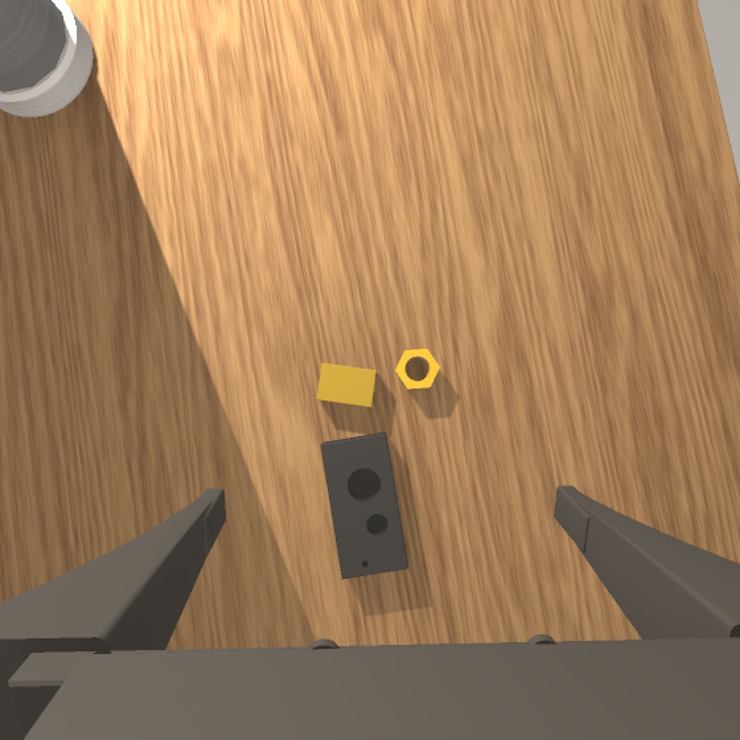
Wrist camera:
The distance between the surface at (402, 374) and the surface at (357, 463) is 6.5 centimeters.
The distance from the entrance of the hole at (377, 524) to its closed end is 1.0 centimeters.
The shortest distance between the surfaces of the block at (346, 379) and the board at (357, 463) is 1.8 centimeters.
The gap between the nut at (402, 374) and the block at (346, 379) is 1.2 centimeters.
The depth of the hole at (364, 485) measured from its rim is 1.2 centimeters.
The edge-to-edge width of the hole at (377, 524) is 1.4 centimeters.
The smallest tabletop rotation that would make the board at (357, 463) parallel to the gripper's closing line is 80 deg.
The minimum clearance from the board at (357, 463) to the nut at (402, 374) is 3.3 centimeters.
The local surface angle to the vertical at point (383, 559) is 90 deg.
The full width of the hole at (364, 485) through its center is 2.2 centimeters.
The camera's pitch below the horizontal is 86 deg.
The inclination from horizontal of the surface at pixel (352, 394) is 0 deg.
